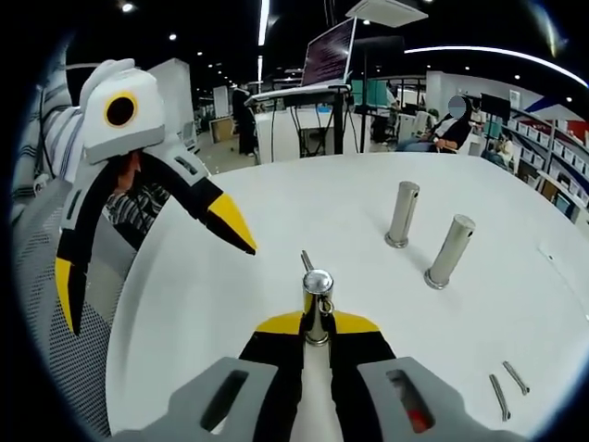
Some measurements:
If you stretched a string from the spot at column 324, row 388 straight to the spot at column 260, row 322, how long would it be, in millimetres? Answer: 65
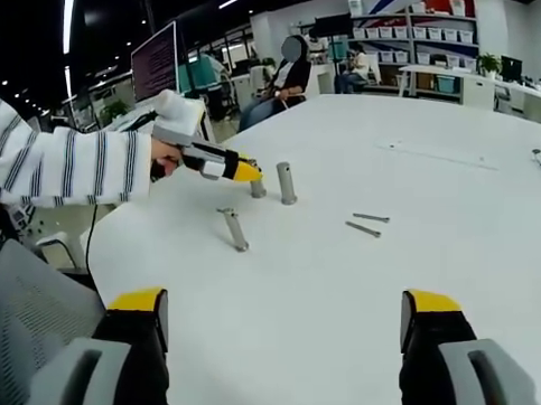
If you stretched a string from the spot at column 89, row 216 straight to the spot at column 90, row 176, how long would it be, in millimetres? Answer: 2690
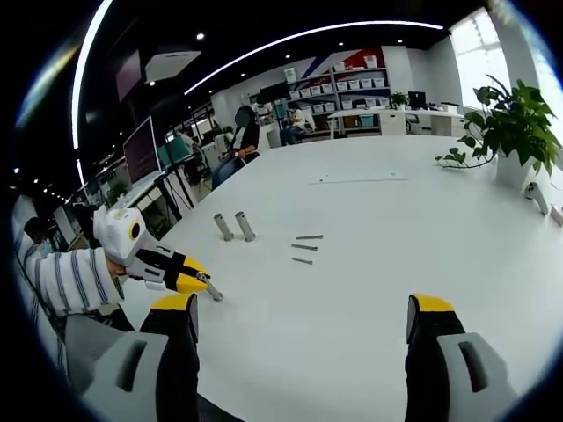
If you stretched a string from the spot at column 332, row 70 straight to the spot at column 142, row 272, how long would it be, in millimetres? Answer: 5602
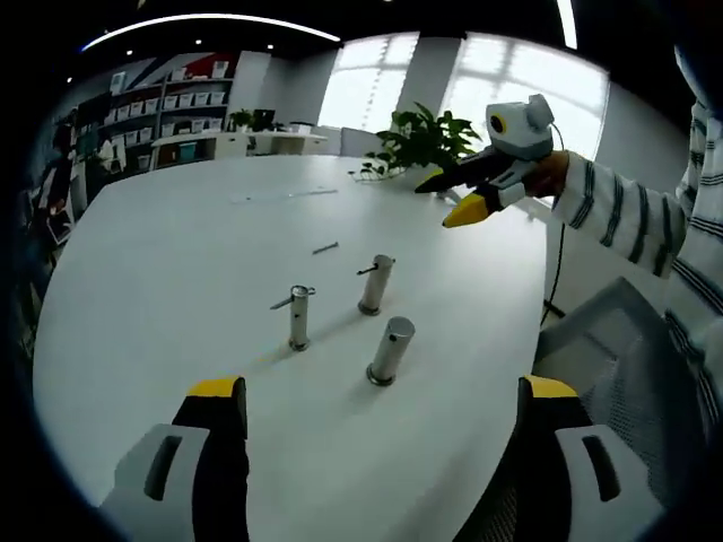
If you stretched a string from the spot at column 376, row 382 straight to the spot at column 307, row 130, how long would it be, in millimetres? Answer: 4167
